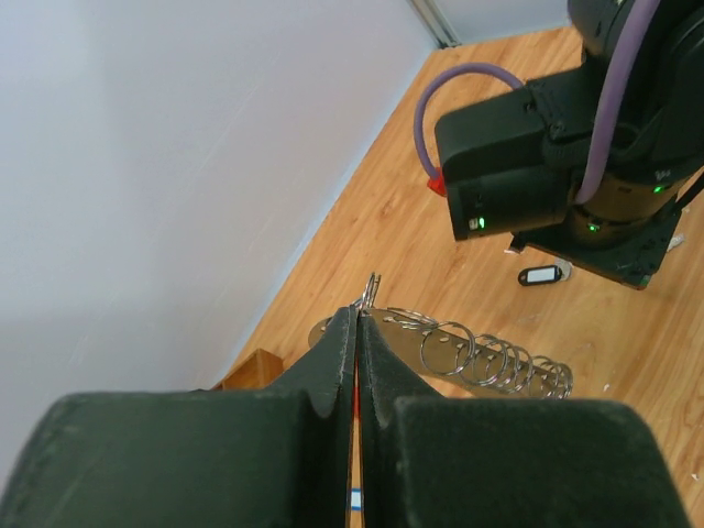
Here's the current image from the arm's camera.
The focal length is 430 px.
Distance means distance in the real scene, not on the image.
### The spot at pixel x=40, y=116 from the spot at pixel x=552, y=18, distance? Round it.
79 cm

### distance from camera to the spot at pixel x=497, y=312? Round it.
49 cm

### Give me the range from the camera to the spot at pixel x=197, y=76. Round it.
66 cm

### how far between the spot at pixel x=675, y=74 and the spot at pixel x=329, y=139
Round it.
70 cm

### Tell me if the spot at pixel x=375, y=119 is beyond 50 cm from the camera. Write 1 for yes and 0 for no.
1

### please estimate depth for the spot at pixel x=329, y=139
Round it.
81 cm

